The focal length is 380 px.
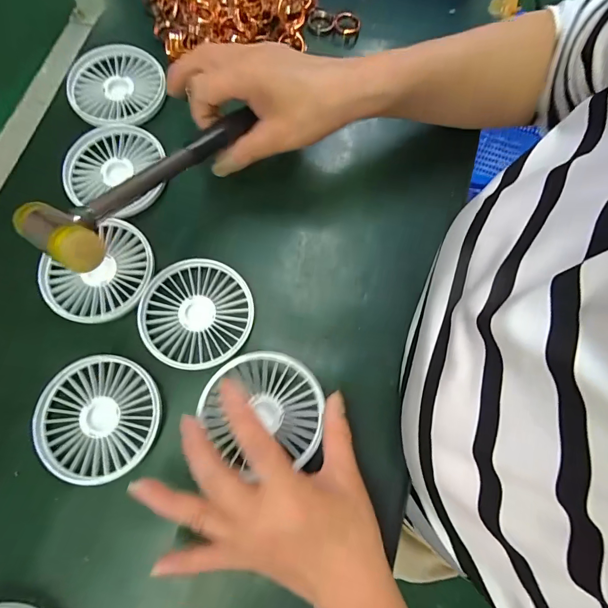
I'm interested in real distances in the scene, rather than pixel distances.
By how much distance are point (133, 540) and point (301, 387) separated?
0.17 meters

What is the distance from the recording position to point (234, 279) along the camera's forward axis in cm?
31.6

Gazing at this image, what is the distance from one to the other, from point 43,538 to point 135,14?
1.579ft

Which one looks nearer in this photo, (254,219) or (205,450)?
(205,450)

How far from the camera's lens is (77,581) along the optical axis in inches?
10.46

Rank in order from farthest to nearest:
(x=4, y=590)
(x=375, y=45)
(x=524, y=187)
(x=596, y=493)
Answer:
(x=375, y=45) > (x=4, y=590) > (x=524, y=187) > (x=596, y=493)

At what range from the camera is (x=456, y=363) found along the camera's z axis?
0.734 ft

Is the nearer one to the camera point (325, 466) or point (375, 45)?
point (325, 466)

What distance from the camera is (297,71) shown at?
0.26 metres

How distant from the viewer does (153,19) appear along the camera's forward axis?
0.38 metres

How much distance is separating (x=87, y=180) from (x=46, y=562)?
0.30 metres

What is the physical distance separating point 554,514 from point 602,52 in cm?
27.8

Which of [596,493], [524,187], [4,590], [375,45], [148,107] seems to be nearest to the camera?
[596,493]

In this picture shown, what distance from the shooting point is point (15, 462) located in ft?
0.95

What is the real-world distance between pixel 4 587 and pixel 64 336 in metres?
0.18

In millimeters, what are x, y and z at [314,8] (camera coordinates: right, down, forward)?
(11, -307, 392)

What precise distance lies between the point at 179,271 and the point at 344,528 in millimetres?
225

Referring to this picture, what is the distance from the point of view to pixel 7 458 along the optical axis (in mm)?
289

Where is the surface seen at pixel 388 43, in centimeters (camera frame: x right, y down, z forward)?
(9.8, -30.2, 43.7)

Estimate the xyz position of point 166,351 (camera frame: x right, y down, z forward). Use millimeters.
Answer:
(-109, 38, 300)

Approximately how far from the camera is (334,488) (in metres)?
0.23

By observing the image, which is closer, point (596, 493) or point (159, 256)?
point (596, 493)

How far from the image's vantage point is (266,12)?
14.71 inches
